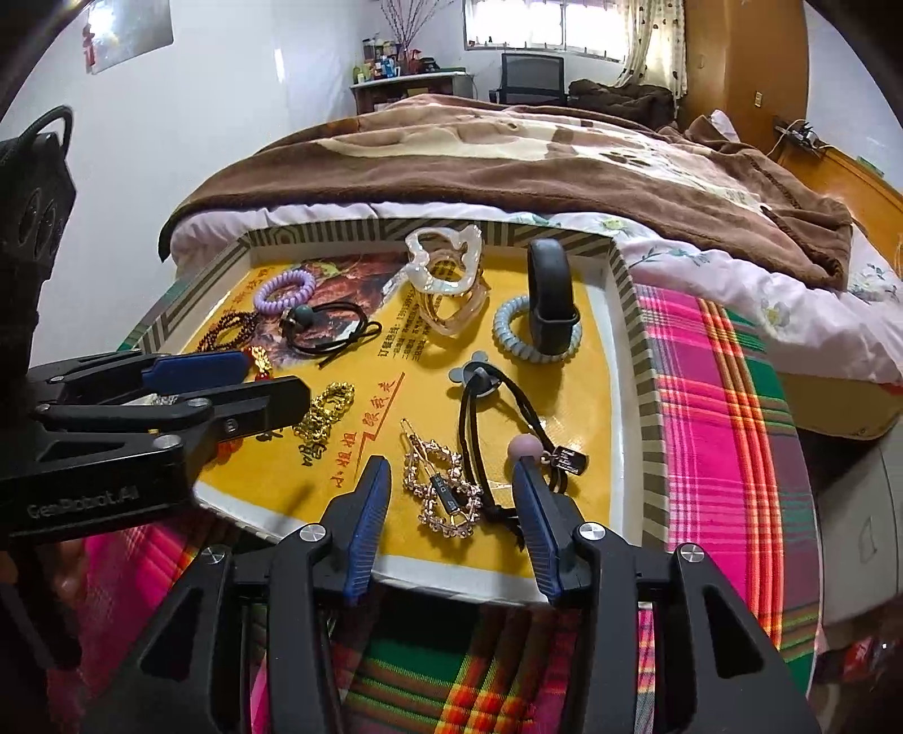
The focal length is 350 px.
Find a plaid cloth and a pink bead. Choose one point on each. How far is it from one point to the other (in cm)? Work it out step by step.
Plaid cloth: pixel (415, 661), depth ≈ 9.9 cm
Pink bead: pixel (525, 444), depth ≈ 14.2 cm
Offset across the image ≈ 9.1 cm
Depth offset = 14.2 − 9.9 = 4.3 cm
Distance = √(offset across the image² + depth offset²) = √(9.1² + 4.3²) = 10.1 cm
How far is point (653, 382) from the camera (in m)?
0.13
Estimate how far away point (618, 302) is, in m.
0.20
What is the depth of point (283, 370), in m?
0.19
